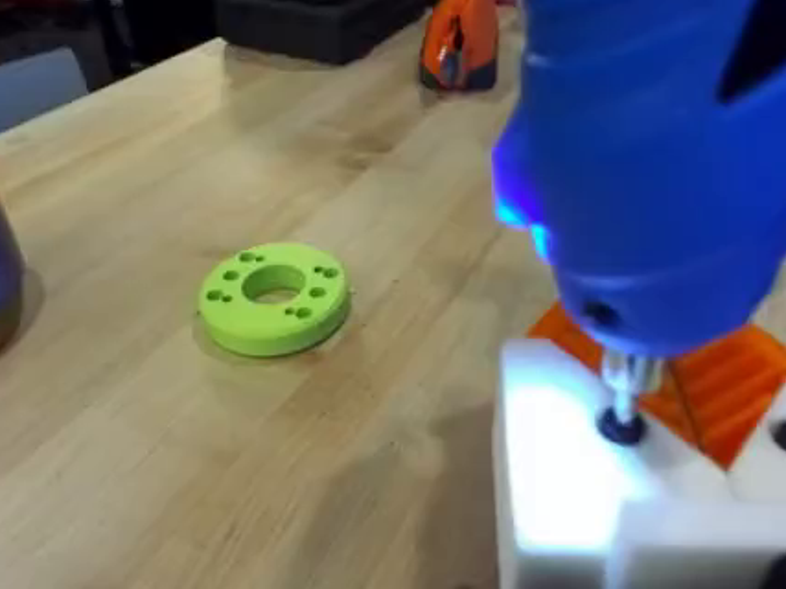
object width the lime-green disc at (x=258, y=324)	0.087 meters
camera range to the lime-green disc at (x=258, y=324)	0.380 meters
